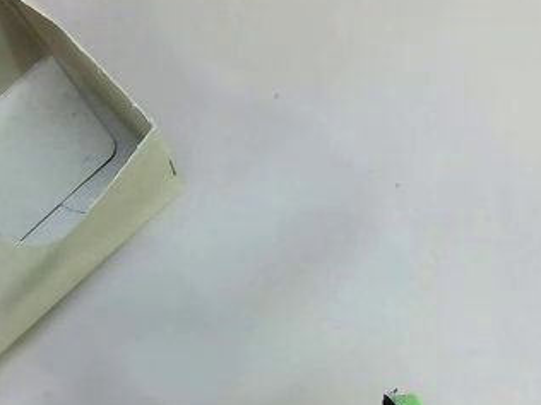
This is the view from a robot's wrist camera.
Prompt: Length of the straight line joining the surface at (x=185, y=74) and the surface at (x=422, y=28)? (in cm)
Response: About 10.2 cm.

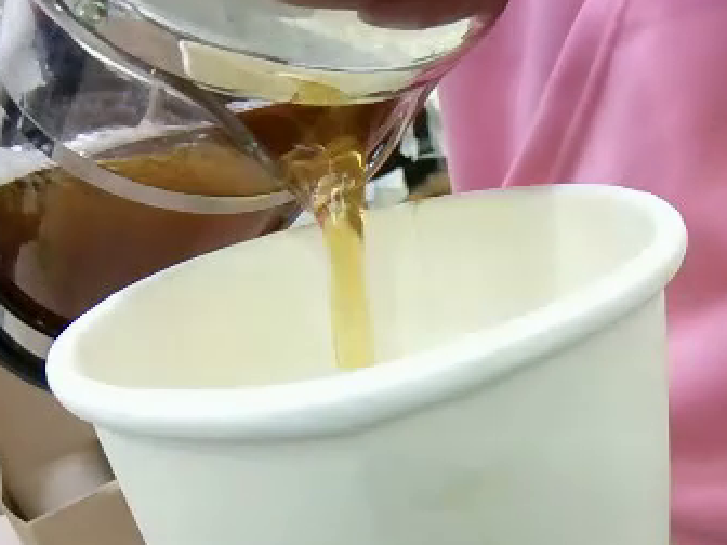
Prompt: Length of the straight line joining the surface at (x=496, y=500) and the surface at (x=719, y=373)? (in cm)
Response: About 24.5 cm.

